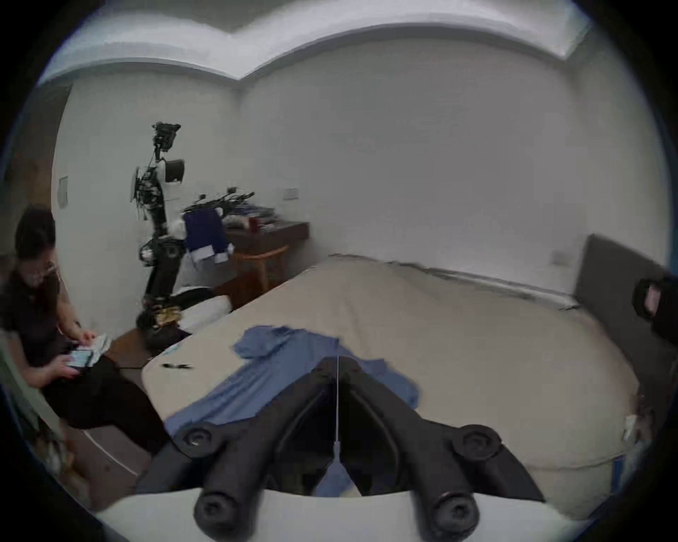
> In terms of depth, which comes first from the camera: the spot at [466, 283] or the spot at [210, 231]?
The spot at [210, 231].
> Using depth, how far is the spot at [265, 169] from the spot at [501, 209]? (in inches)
78.7 in.
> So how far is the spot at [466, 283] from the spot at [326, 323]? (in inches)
34.3 in.
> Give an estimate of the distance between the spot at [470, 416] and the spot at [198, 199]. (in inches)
89.3 in.
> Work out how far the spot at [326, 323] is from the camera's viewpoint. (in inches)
28.9 in.
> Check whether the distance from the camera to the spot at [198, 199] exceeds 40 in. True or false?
True.
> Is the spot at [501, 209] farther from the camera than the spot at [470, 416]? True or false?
True.
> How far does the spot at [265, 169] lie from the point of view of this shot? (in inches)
67.6 in.
